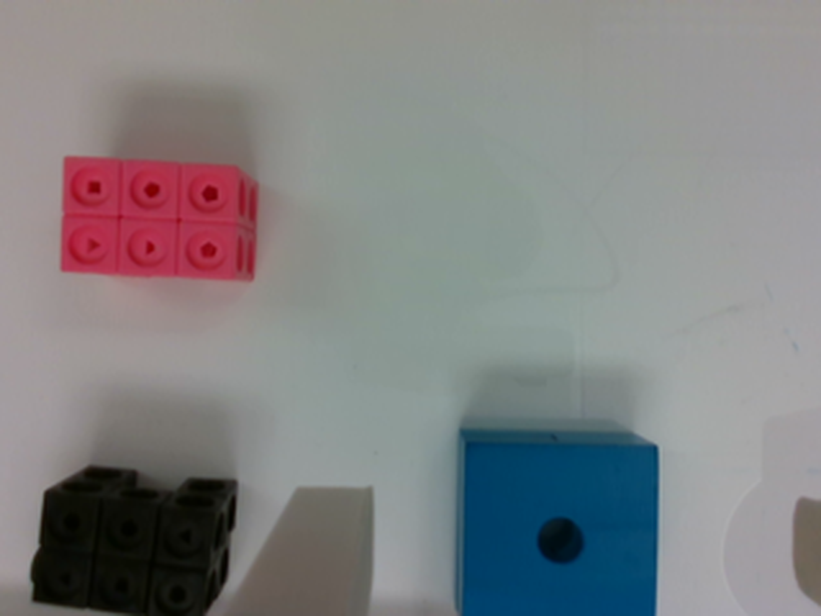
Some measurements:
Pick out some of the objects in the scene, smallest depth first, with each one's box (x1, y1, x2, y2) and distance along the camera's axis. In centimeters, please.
pink linking cube block: [62, 216, 118, 275], 27.4 cm
pink linking cube block: [118, 218, 177, 277], 27.4 cm
pink linking cube block: [64, 157, 121, 216], 27.4 cm
black linking cube block: [31, 467, 236, 616], 27.5 cm
pink linking cube block: [121, 162, 180, 221], 27.6 cm
pink linking cube block: [180, 164, 259, 228], 27.6 cm
pink linking cube block: [177, 221, 257, 280], 27.8 cm
blue cube block: [457, 429, 659, 616], 30.6 cm

